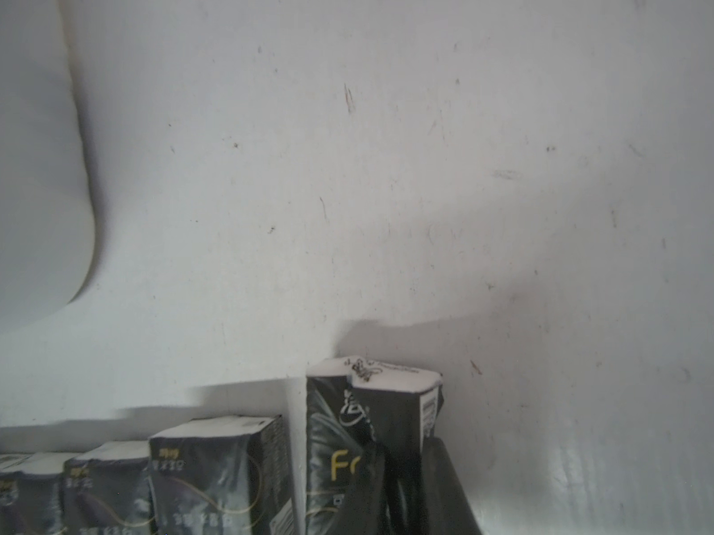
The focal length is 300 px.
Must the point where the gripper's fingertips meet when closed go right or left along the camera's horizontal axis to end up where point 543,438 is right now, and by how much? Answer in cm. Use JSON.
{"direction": "right", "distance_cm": 5.0}

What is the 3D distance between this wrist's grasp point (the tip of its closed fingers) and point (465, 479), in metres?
0.03

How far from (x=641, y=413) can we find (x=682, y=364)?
18 millimetres

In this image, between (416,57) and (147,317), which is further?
(147,317)

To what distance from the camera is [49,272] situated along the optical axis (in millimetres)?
131

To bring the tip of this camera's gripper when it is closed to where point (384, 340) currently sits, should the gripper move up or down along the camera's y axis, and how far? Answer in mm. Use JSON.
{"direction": "up", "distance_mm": 28}

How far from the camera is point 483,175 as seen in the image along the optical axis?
100mm

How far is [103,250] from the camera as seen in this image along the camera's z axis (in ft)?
0.50

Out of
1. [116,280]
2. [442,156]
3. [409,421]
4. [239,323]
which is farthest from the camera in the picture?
[116,280]

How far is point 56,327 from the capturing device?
0.527 ft

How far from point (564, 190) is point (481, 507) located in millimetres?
102

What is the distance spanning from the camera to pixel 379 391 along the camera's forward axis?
0.08 metres

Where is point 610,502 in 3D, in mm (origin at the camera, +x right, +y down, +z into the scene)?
(78, 68, 86)

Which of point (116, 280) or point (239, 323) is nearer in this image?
point (239, 323)

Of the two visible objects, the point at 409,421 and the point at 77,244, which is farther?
the point at 77,244

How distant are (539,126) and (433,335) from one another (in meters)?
0.07

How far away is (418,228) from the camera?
4.18 inches

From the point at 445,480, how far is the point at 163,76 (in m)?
0.18

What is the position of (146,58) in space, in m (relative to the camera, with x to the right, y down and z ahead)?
(-0.096, -0.089, 0.146)

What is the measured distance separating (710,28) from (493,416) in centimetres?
12.6

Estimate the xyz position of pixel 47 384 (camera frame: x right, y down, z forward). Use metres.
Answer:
(-0.157, 0.056, 0.161)

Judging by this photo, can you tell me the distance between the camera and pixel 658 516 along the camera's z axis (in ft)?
0.27

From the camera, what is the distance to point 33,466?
0.450 ft

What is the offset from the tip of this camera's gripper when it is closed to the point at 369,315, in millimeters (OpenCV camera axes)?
(-6, -37, 18)

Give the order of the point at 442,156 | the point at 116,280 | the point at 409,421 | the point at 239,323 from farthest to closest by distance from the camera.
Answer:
the point at 116,280 > the point at 239,323 > the point at 442,156 > the point at 409,421

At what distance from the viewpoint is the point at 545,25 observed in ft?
0.32

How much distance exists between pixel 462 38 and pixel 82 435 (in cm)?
23.3
